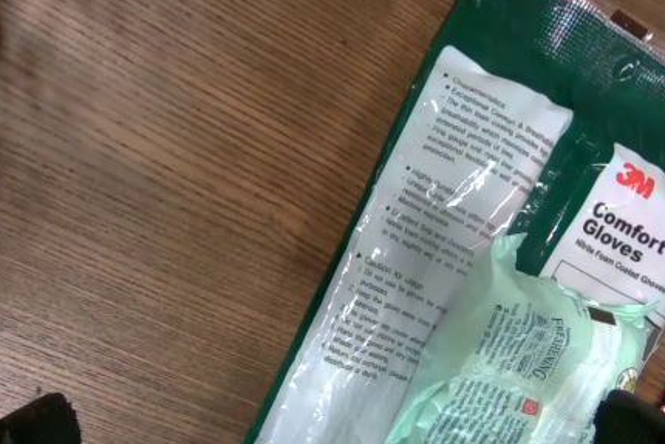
The forward offset of the smaller pale packet located at [501, 376] from the gripper's fingertips along the gripper's pointing direction is 48mm.
To reach the smaller pale packet located at [501, 376], the hand has to go right.
